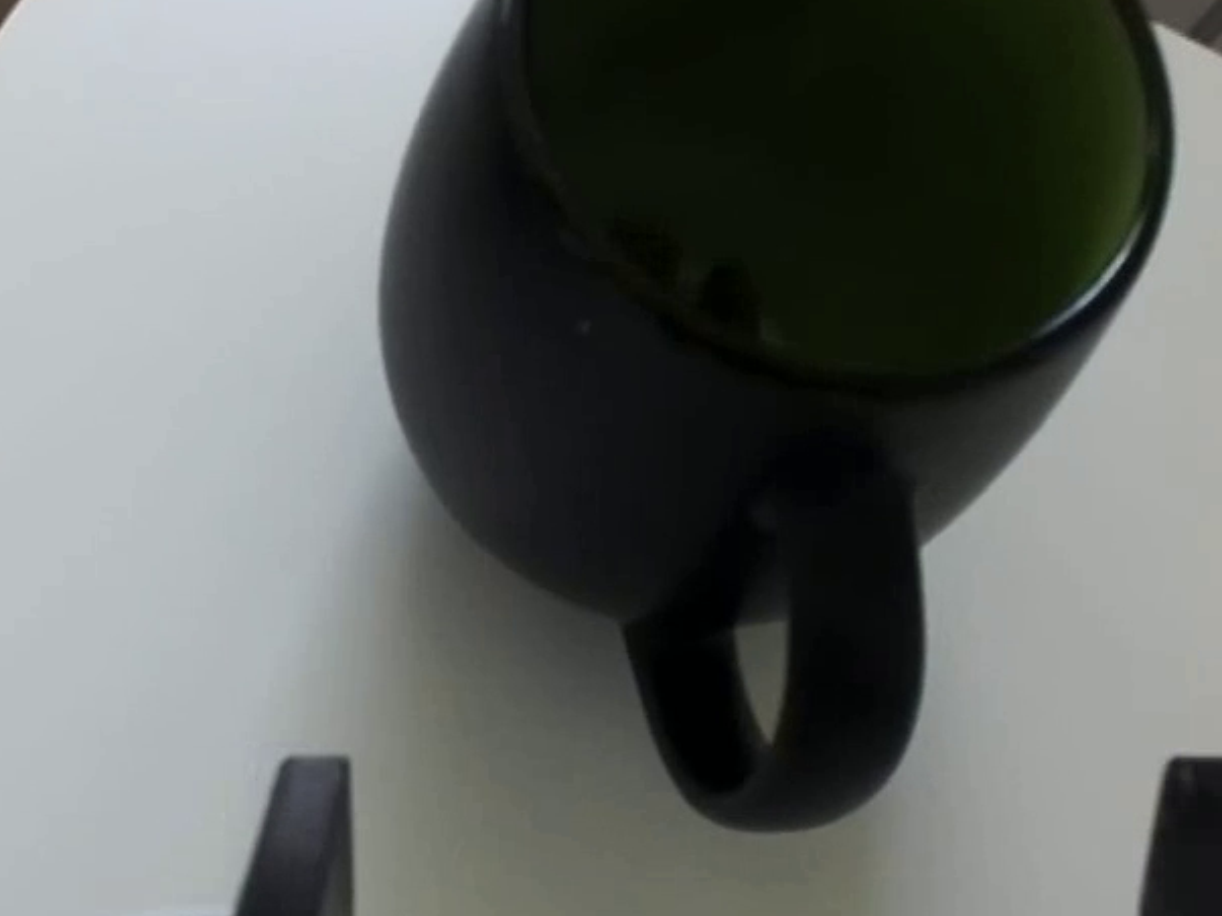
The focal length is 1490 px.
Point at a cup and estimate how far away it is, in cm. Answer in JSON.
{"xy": [789, 171], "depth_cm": 21.8}
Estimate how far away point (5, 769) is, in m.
0.254
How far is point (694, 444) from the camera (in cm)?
19.2
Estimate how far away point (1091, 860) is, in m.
0.280
